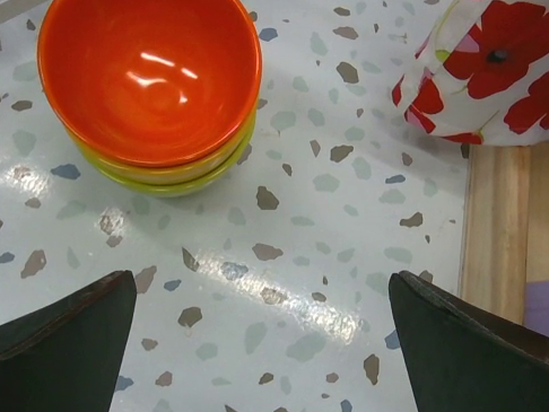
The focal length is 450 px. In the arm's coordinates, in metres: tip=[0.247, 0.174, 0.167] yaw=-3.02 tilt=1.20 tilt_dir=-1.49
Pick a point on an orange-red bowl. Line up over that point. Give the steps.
Orange-red bowl: at (148, 50)
Spot straight below the gripper: (239, 328)
Gap right in the picture ≈ -0.058 m
Gap up in the picture ≈ 0.145 m
Picture right, in the arm's axes = (cos(yaw), sin(yaw)) = (cos(-3.02), sin(-3.02)) = (-0.993, -0.121)
Picture up, in the arm's axes = (-sin(yaw), cos(yaw)) = (0.121, -0.993)
Move = gap right * picture right + gap up * picture up = -0.058 * (-0.993, -0.121) + 0.145 * (0.121, -0.993) = (0.075, -0.137) m
Target = tip + move = (0.247, 0.174) + (0.075, -0.137) = (0.322, 0.037) m
Distance to move = sqrt(0.075^2 + (-0.137)^2) = 0.156 m
Lined up already (within 0.02 m)? 0.156 >= 0.02, so no
